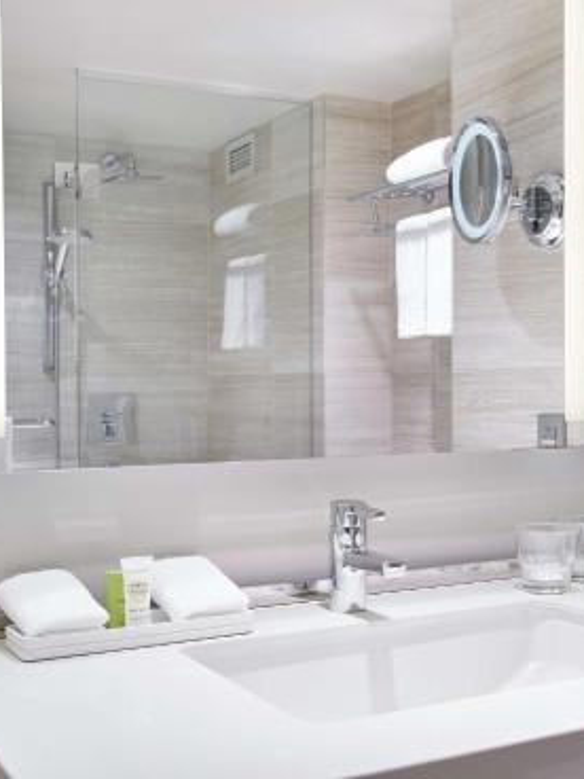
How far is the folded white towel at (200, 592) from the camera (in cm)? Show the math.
Edges: (153, 602), (243, 591)
Real size ≈ 10.4 cm
Apparent size = √((243 − 153)² + (602 − 591)²) = 91 px
Focal length ≈ 1090 px
Depth = focal length × real size / apparent size = 1090 × 10.4 / 91 = 124.6 cm
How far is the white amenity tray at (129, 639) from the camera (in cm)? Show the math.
Edges: (4, 645), (254, 623)
Real size ≈ 27.3 cm
Apparent size = √((254 − 4)² + (645 − 623)²) = 251 px
Depth = focal length × real size / apparent size = 1090 × 27.3 / 251 = 118.6 cm
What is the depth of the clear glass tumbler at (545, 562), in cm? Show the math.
Edges: (545, 523), (545, 593)
Real size ≈ 9.6 cm
Apparent size = 593 − 523 = 70 px
Depth = focal length × real size / apparent size = 1090 × 9.6 / 70 = 149.5 cm
